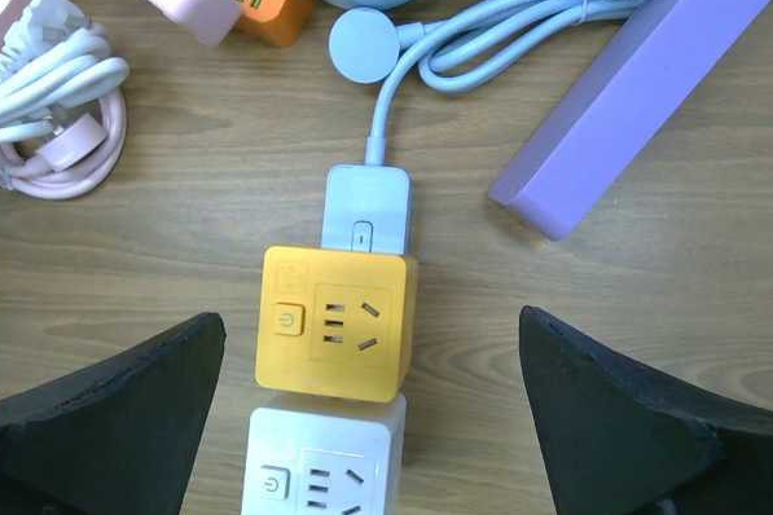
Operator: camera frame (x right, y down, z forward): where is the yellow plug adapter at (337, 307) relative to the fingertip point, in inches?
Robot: (-0.6, 0.1, 2.2)
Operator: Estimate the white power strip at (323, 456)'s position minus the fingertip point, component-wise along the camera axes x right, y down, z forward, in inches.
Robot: (-0.8, 2.4, 2.1)
